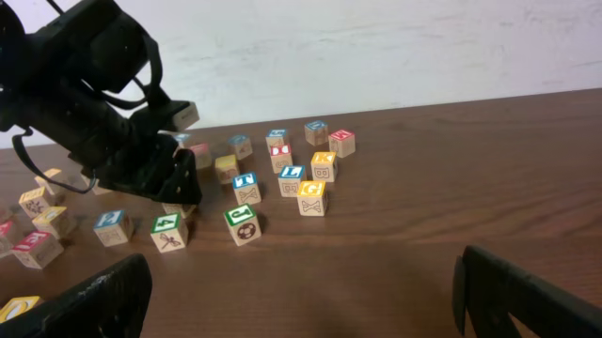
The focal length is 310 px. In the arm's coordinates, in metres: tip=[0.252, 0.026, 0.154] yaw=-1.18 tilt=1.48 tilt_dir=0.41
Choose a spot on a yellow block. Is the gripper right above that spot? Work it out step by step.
Yellow block: pixel (312, 187)
Where the gripper would land: below the image
Offset right in the image ≈ -0.004 m
Offset up in the image ≈ 0.233 m
Image right, in the arm's axes = (cos(yaw), sin(yaw)) = (cos(-1.18), sin(-1.18)) = (0.381, -0.925)
Image up, in the arm's axes = (-sin(yaw), cos(yaw)) = (0.925, 0.381)
Move = offset right × image right + offset up × image up = -0.004 × (0.381, -0.925) + 0.233 × (0.925, 0.381) = (0.214, 0.092) m
New position = tip + move = (0.252, 0.026) + (0.214, 0.092) = (0.466, 0.118) m
Length of the move = √(0.214² + 0.092²) = 0.233 m
Lined up (within 0.02 m)? 0.233 ≥ 0.02, so no
